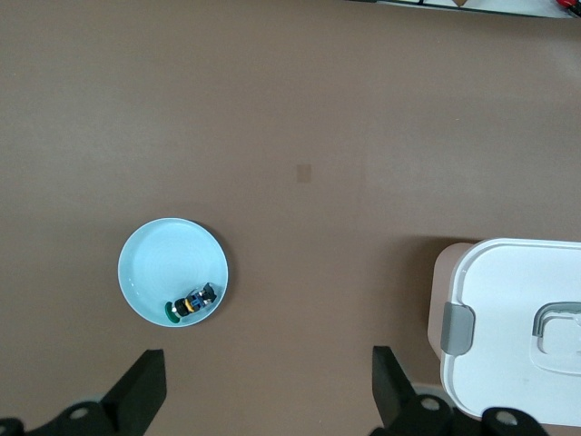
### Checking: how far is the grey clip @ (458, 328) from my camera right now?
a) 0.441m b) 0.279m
a

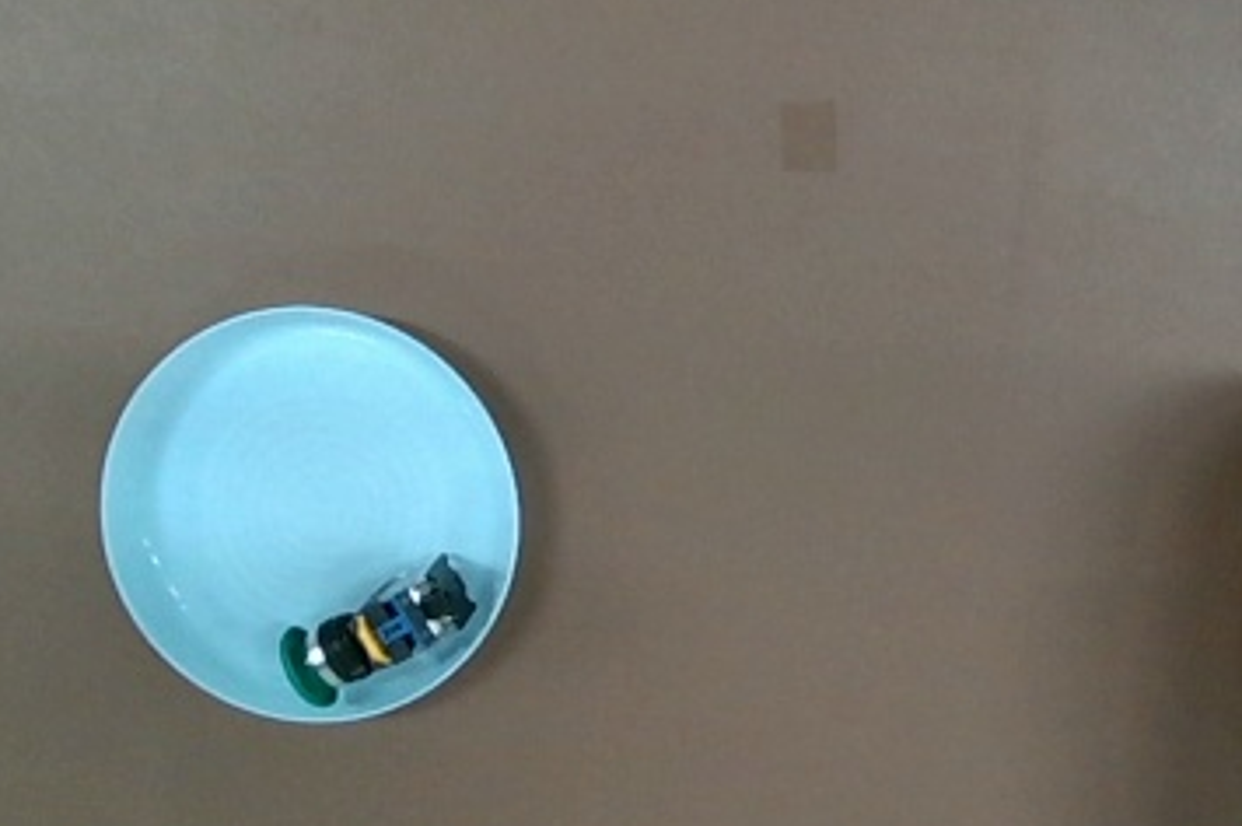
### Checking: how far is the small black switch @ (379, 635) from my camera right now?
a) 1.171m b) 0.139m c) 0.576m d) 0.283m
c

